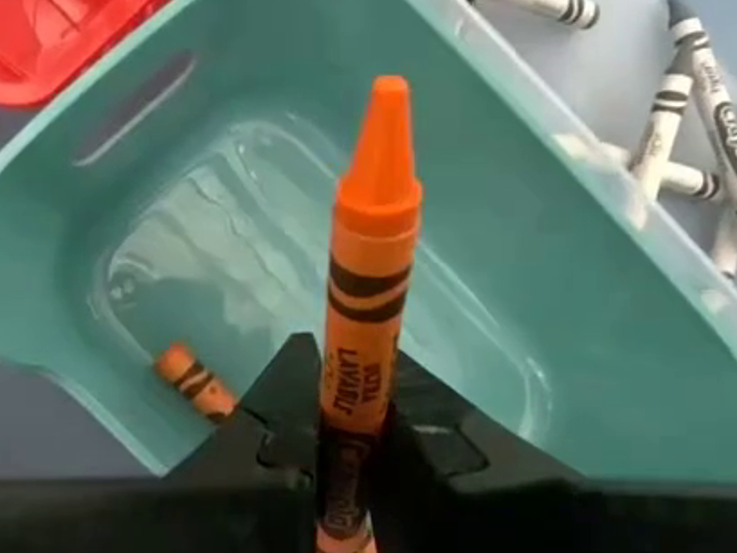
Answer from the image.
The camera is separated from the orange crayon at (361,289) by 2 inches.
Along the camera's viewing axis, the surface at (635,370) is 6 inches out.
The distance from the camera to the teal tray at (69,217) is 5 inches.
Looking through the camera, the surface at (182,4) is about 4 inches away.
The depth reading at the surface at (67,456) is 6 inches.
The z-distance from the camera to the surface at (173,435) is 5 inches.
